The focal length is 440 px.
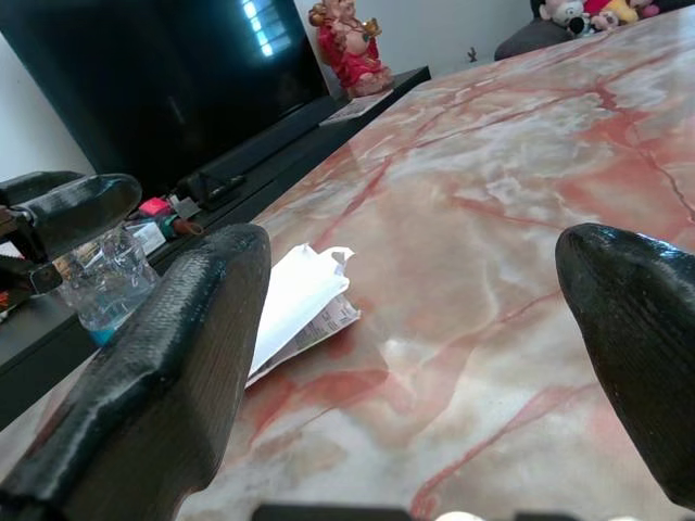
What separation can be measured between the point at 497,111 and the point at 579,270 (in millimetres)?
494

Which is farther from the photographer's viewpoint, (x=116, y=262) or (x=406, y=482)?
(x=116, y=262)

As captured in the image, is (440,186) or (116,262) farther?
(440,186)

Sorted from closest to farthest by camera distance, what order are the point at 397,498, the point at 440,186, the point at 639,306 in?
1. the point at 639,306
2. the point at 397,498
3. the point at 440,186

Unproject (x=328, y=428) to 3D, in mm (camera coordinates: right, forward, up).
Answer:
(-7, 213, -84)

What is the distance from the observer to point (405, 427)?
0.645 ft

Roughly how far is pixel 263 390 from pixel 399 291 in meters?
0.104

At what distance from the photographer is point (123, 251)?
0.262m

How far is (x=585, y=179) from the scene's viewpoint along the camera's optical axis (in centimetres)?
31.8

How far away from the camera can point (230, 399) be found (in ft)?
0.246

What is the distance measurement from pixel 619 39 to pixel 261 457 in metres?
0.690

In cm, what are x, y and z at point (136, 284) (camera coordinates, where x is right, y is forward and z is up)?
(-12.3, 26.2, -1.9)

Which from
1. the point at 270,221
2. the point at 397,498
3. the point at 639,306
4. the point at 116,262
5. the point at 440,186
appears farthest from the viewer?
the point at 270,221

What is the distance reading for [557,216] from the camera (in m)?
0.291

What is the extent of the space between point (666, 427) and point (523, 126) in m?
0.439

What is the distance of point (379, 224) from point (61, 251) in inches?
9.30

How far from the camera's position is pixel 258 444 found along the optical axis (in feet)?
0.724

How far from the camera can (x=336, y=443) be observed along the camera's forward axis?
20.4 centimetres

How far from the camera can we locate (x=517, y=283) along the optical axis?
0.818 feet

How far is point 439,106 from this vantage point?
25.65 inches

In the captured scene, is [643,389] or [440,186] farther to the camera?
[440,186]

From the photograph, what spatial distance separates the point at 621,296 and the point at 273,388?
21.1cm

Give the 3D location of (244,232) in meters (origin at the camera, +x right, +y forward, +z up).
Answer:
(-0.020, 0.091, 0.004)
